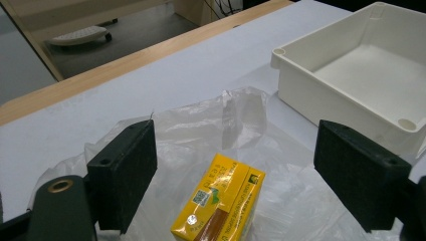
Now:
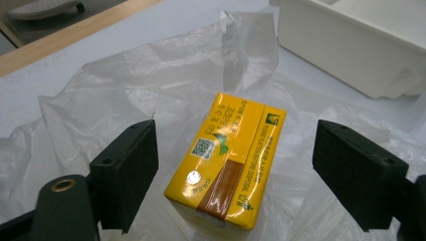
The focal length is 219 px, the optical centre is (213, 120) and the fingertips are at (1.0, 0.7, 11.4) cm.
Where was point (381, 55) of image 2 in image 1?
[359, 121]
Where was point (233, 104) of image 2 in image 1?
[226, 165]
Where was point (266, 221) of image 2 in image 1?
out of view
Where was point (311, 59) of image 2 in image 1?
[305, 115]
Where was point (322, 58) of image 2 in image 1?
[313, 116]
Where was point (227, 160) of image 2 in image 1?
[216, 208]
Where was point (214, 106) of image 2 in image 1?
[212, 165]
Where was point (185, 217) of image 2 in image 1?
out of view
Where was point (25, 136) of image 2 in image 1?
[67, 168]
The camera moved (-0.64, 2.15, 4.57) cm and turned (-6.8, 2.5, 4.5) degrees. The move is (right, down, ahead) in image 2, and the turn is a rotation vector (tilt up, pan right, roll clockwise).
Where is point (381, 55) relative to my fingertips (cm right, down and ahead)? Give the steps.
Match in image 1: (359, 121)
Lens distortion: small
Without the rotation = (359, 121) rotated by (6.8, -2.5, -4.5) degrees = (346, 84)
Parallax in x = 346 - 381 = -35 px
Pixels from centre = 346 - 213 = 133 px
Depth = (focal length * move right - pixels from centre * move ahead) / parallax = (219 * (-0.64) - 133 * 4.57) / (-35) = (-140.16 - 607.81) / (-35) = -747.97 / (-35) = 21.4 cm
Right of the camera ≈ 16.6 cm
Down from the camera ≈ -6.4 cm
From the fingertips = (right, down, depth) - fingertips = (16.6, -6.4, 21.4) - (1.0, 0.7, 11.4) = (15.6, -7.1, 10.0) cm
Between the fingers? no
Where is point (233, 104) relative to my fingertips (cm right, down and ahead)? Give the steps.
Match in image 1: (226, 165)
Lens distortion: small
Without the rotation = (226, 165) rotated by (6.8, -2.5, -4.5) degrees = (219, 138)
Parallax in y = 138 - 104 = 34 px
Pixels from centre = 138 - 120 = 18 px
Depth = (focal length * move down - pixels from centre * move ahead) / parallax = (219 * 2.15 - 18 * 4.57) / 34 = (470.85 - 82.26) / 34 = 388.59 / 34 = 11.4 cm
Right of the camera = (x - centre x) * depth / focal length = (233 - 213) * 11.4 / 219 = 1.0 cm
Down from the camera = (y - centre y) * depth / focal length = (104 - 120) * 11.4 / 219 = -0.8 cm
From the fingertips = (right, down, depth) - fingertips = (1.0, -0.8, 11.4) - (1.0, 0.7, 11.4) = (0.0, -1.5, 0.0) cm
Between the fingers? maybe
